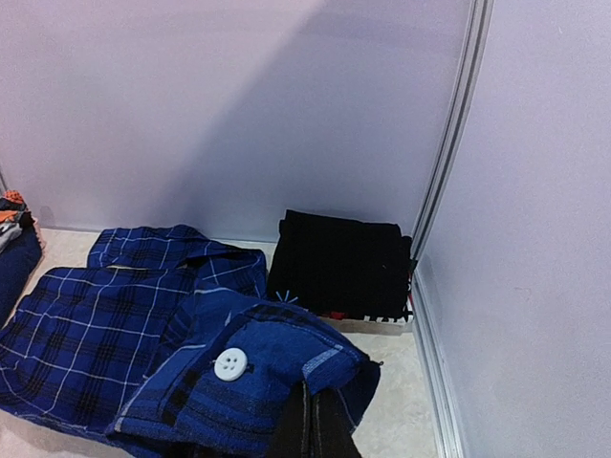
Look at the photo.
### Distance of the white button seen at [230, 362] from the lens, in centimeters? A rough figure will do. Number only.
10

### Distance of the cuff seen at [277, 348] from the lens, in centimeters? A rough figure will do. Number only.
10

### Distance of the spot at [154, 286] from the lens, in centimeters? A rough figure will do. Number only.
61

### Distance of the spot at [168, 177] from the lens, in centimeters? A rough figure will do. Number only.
69

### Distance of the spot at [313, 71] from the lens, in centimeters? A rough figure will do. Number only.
55

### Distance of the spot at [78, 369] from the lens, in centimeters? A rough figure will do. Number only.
46

